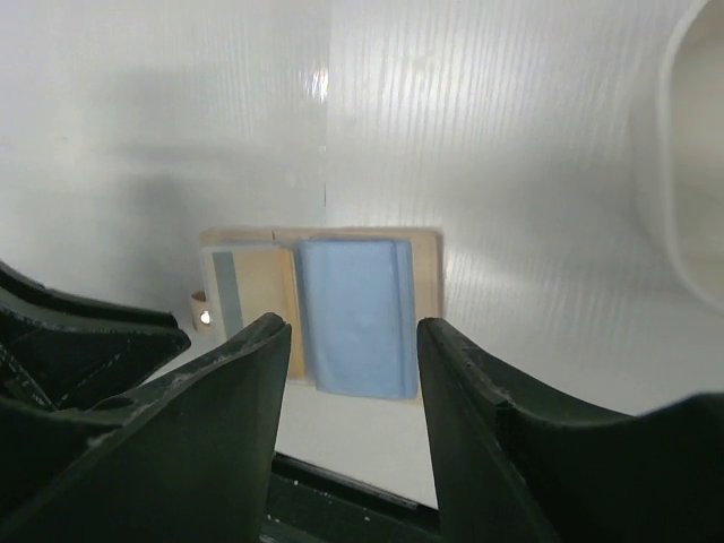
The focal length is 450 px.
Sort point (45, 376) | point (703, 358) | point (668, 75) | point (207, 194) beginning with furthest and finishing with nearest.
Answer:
point (207, 194) → point (45, 376) → point (703, 358) → point (668, 75)

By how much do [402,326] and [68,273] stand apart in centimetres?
28.9

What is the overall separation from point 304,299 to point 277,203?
61mm

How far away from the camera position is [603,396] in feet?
0.747

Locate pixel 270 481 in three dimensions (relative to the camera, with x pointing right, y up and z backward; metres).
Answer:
(-0.067, -0.163, -0.337)

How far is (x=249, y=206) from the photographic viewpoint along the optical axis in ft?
0.922

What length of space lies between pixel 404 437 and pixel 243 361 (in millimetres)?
209

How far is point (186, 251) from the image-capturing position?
0.310m

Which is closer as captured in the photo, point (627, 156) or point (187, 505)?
point (187, 505)

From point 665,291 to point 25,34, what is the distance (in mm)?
439

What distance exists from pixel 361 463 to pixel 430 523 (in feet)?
0.193

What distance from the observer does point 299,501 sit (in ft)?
1.086

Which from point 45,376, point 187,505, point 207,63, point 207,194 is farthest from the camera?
point 207,194

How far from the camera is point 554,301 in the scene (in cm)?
22.5

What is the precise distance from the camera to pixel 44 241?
36.7cm

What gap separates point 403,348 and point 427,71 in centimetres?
15.0

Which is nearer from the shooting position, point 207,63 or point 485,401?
point 485,401

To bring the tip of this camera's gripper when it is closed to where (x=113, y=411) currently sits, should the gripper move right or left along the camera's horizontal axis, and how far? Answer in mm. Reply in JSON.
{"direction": "left", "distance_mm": 35}

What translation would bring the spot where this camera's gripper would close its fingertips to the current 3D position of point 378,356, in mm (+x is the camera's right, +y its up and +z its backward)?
(14, -34, -114)

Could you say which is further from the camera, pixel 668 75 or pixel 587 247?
pixel 587 247

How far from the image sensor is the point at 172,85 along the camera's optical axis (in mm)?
281

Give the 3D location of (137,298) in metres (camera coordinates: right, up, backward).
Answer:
(-0.171, -0.023, -0.341)

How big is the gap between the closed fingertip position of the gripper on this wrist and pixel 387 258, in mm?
106

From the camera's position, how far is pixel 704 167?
0.614 ft

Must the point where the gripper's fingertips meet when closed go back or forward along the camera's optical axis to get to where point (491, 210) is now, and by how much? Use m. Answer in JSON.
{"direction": "forward", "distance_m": 0.076}

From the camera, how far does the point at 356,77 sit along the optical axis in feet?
0.773

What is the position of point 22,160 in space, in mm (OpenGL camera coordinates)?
(-270, 87, -352)
